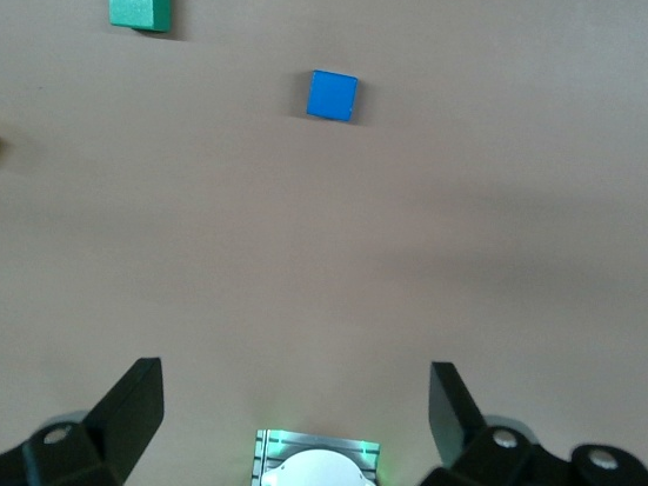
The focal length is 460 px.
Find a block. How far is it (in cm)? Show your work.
Position in the image: (138, 2)
Edges: (108, 1), (170, 7)
Apparent size = sqrt((170 - 108)^2 + (7 - 1)^2) = 62 px
True size ≈ 6.5 cm
Depth = focal length * true size / apparent size = 460 * 6.5 / 62 = 48.2 cm
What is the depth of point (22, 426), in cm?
72.4
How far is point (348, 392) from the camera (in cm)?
69.3
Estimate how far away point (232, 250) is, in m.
0.625
